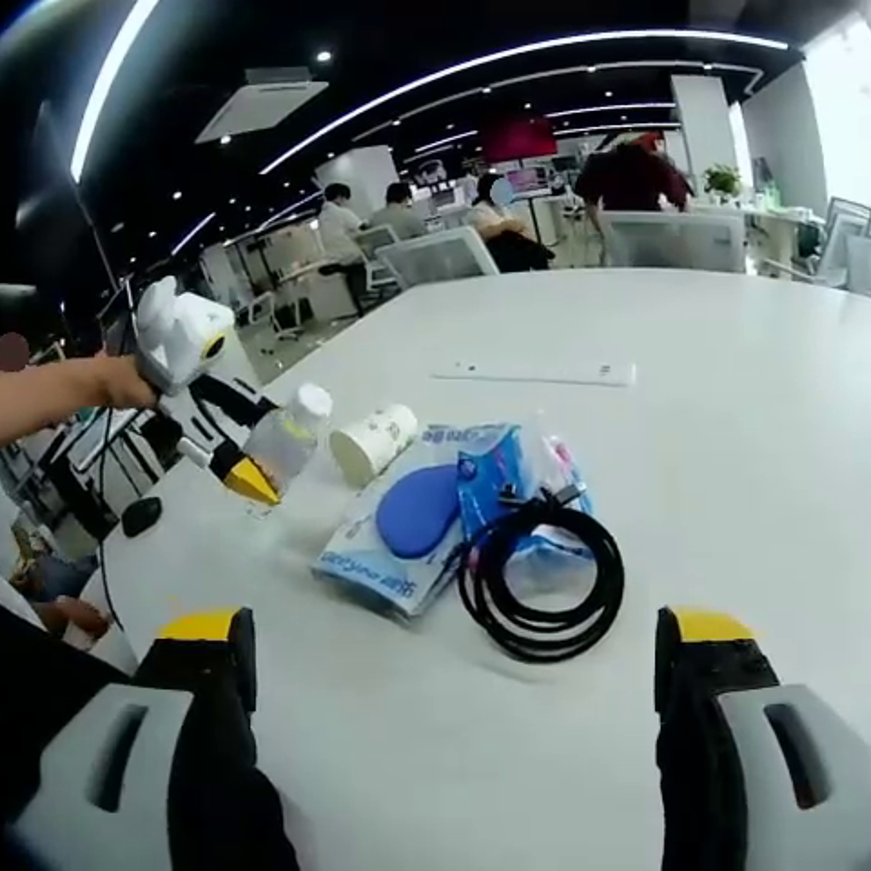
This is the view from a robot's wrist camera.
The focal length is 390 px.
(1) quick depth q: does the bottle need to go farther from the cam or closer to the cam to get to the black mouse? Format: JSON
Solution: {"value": "farther"}
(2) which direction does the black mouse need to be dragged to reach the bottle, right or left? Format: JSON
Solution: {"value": "right"}
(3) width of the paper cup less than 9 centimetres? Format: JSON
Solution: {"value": true}
